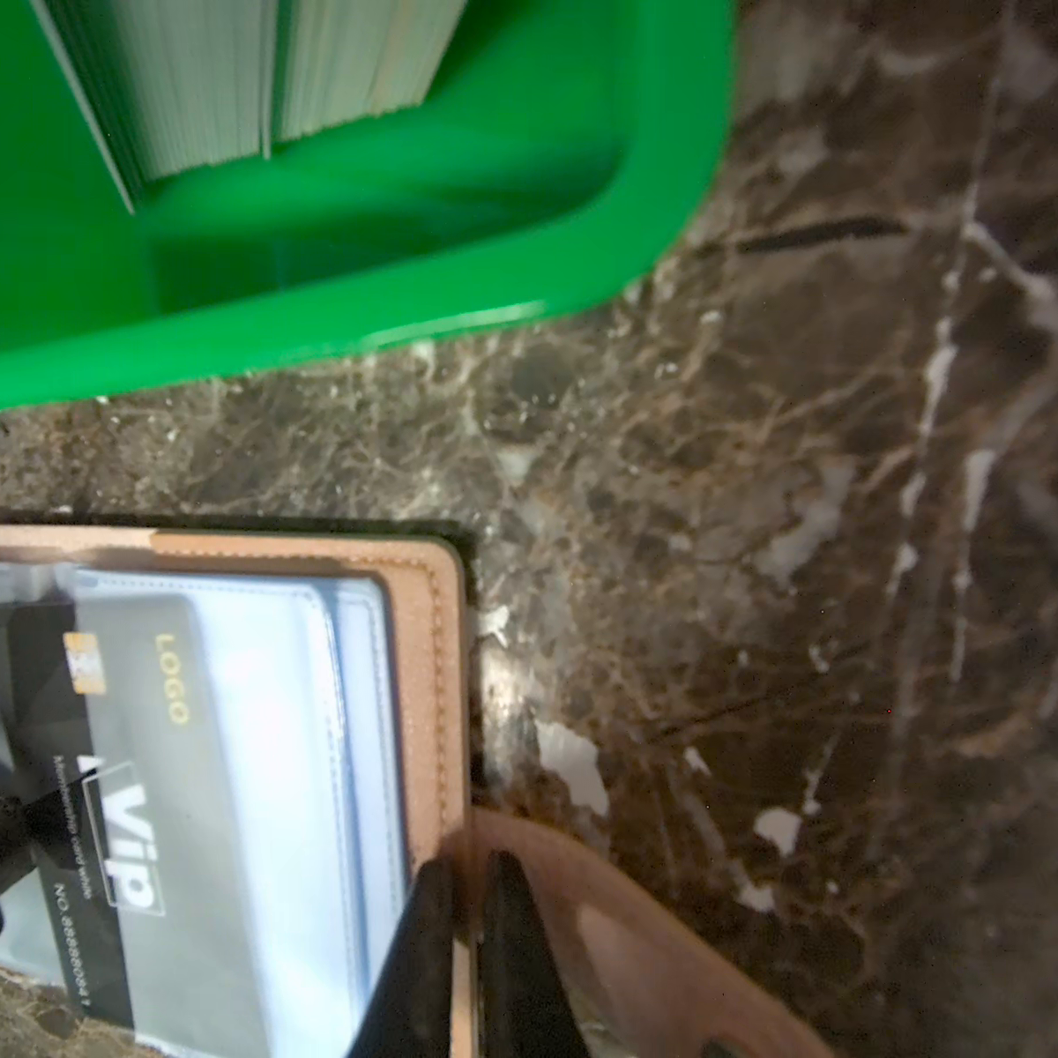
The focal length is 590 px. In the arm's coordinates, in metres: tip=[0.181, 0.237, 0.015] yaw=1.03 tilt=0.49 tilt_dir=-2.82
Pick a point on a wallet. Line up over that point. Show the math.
Wallet: pixel (435, 641)
Going straight down, the gripper lands at: (469, 866)
Error right in the picture ~ -0.003 m
Error up in the picture ~ 0.038 m
Picture right, in the arm's axes = (cos(yaw), sin(yaw)) = (cos(1.03), sin(1.03)) = (0.515, 0.857)
Picture up, in the arm's axes = (-sin(yaw), cos(yaw)) = (-0.857, 0.515)
Move = error right * picture right + error up * picture up = -0.003 * (0.515, 0.857) + 0.038 * (-0.857, 0.515) = (-0.034, 0.017) m
Goal = tip + move = (0.181, 0.237) + (-0.034, 0.017) = (0.147, 0.254) m
Length of the move = sqrt((-0.034)**2 + 0.017**2) = 0.038 m
Already lined up (within 0.02 m)? 0.038 >= 0.02, so no
